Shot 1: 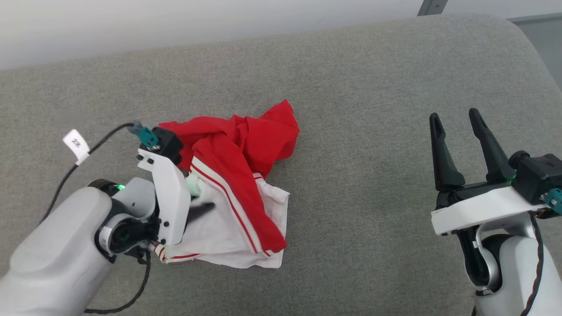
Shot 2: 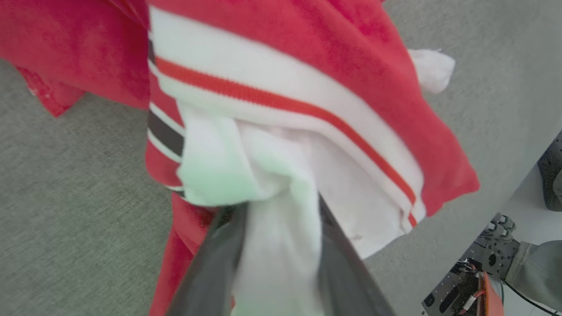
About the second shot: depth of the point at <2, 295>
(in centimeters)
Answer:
10.7 cm
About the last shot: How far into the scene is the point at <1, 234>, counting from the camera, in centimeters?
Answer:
10.5 cm
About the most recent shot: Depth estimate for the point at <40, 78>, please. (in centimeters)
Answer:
10.1 cm
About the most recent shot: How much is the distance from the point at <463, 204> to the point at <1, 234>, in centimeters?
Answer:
28.5 cm
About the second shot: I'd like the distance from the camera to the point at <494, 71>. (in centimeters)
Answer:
20.7 cm
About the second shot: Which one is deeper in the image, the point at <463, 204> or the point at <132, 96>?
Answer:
the point at <463, 204>
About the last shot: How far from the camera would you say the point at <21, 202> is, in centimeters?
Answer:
10.6 cm
